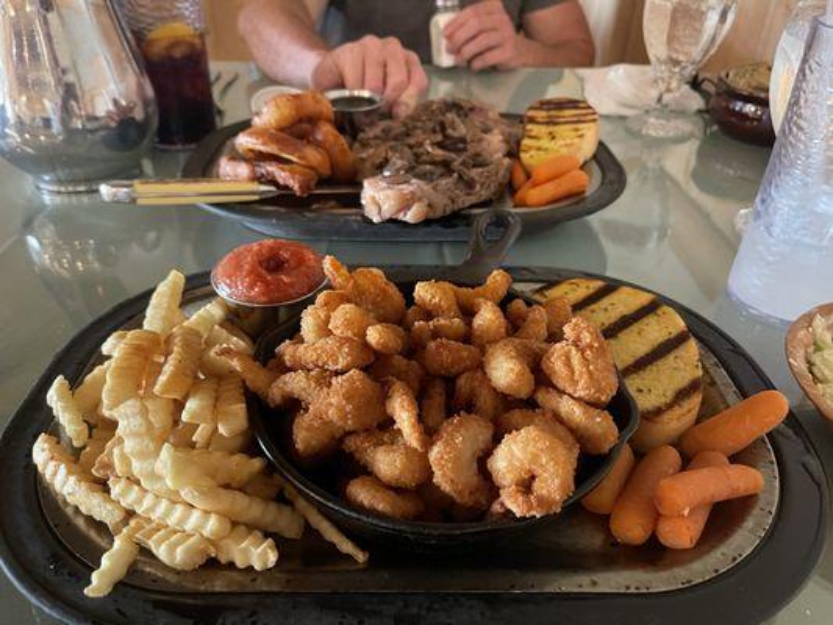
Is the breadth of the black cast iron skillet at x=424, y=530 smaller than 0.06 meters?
no

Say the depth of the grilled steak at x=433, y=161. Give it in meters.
0.724 meters

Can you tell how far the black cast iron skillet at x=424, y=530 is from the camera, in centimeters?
42.8 centimeters

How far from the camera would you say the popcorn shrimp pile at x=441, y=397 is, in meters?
0.479 meters

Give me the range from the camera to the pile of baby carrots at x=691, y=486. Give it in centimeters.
47.3 centimeters

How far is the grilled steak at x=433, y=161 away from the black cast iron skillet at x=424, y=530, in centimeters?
34.8 centimeters

